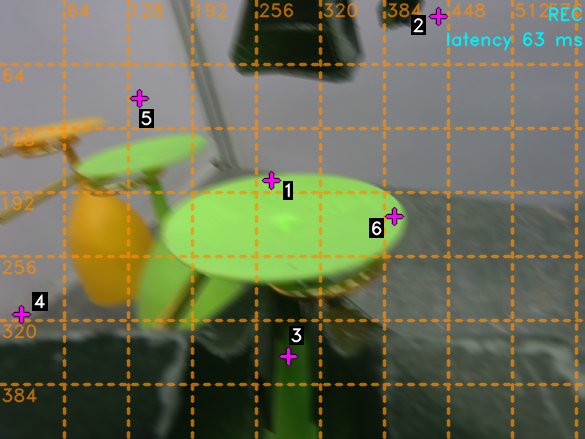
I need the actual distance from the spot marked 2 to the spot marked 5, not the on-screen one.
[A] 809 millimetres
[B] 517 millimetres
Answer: B
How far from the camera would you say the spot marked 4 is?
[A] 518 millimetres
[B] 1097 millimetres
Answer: A
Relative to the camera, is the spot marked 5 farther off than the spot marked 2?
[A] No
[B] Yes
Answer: B
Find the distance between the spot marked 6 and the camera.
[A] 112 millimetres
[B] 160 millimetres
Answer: A
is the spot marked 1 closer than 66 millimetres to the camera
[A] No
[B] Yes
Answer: A
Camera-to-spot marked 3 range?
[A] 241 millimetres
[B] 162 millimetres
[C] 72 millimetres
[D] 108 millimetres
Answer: D
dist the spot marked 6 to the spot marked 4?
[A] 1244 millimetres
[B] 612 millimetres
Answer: B
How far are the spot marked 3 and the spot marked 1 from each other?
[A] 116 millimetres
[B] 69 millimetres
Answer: B
